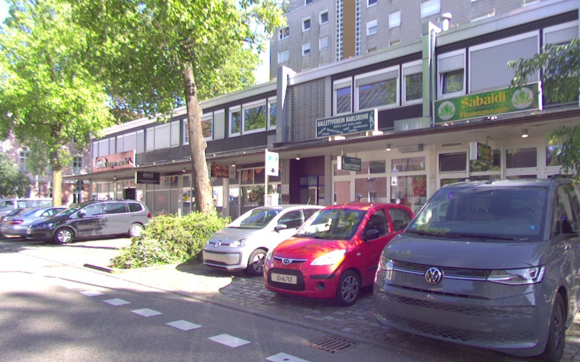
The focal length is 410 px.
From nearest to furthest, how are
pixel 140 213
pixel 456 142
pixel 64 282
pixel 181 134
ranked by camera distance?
pixel 64 282 → pixel 456 142 → pixel 140 213 → pixel 181 134

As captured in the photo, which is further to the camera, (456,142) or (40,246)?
(40,246)

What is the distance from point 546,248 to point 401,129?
11200mm

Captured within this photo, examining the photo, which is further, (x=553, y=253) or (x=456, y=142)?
(x=456, y=142)

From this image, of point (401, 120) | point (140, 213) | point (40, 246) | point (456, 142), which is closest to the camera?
point (456, 142)

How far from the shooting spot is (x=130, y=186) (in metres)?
30.4

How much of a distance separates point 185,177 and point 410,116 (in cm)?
1502

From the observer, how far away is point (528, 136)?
462 inches

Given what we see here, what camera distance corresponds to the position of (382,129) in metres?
15.6

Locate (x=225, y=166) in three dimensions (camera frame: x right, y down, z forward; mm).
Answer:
(-3203, -682, 21014)

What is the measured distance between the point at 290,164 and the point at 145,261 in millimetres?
9916

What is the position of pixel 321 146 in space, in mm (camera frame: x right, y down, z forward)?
(1178, -1220, 14972)

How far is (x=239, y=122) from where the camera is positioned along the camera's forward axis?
23.2 m

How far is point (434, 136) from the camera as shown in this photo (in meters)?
12.4

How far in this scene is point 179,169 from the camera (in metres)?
23.8

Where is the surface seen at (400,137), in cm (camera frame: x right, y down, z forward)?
(347, -132, 1268)

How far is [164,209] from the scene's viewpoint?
27.1m

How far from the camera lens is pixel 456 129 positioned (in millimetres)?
11408

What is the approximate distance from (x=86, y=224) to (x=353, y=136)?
11.5 m

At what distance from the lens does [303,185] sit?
64.7 feet

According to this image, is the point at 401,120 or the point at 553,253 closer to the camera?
the point at 553,253

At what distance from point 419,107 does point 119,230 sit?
1355cm

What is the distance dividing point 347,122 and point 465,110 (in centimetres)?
418
